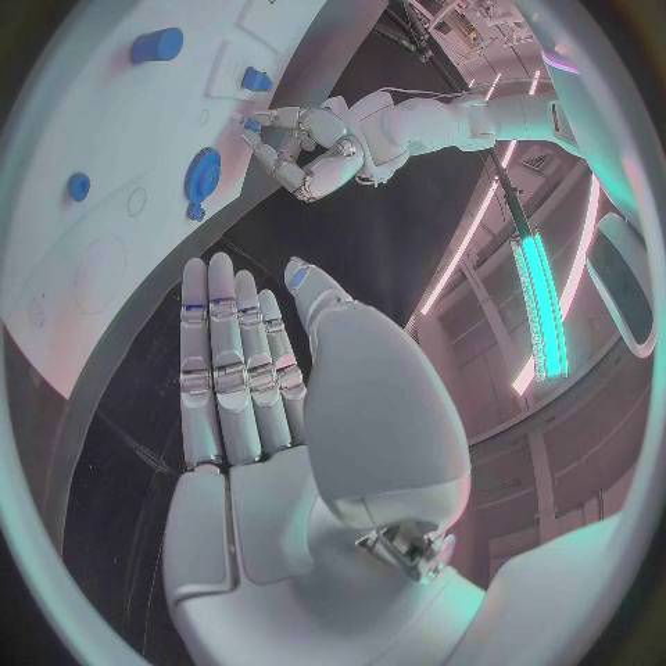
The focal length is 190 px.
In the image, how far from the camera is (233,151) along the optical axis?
0.712ft

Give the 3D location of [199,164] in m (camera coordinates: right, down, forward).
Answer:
(-0.147, -0.156, 0.153)

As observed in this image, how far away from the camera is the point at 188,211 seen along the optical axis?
18.8 centimetres

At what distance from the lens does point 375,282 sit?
3.485ft

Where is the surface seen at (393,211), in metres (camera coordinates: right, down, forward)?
(0.357, -0.514, 0.876)

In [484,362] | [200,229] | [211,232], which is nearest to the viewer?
[200,229]

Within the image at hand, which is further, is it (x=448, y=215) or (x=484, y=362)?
(x=484, y=362)

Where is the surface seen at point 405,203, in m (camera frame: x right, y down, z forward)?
(0.422, -0.548, 0.847)

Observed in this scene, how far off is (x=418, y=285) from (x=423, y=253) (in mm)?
178

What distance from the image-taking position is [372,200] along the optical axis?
2.751ft

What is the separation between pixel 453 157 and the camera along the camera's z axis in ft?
2.285

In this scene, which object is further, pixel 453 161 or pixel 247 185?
pixel 453 161

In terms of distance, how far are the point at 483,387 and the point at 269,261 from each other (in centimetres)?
264.6

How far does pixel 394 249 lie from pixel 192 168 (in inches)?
40.33

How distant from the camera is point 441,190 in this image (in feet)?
2.619

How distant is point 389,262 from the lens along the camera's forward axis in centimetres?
103.3

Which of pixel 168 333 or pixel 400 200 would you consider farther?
pixel 400 200

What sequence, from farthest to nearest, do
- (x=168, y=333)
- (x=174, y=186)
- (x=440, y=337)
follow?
(x=440, y=337), (x=168, y=333), (x=174, y=186)

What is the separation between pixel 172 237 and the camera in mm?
186

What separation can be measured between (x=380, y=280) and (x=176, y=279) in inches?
39.92

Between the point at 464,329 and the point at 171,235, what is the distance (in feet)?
9.810

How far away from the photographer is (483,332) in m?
2.004

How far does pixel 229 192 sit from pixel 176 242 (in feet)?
0.466
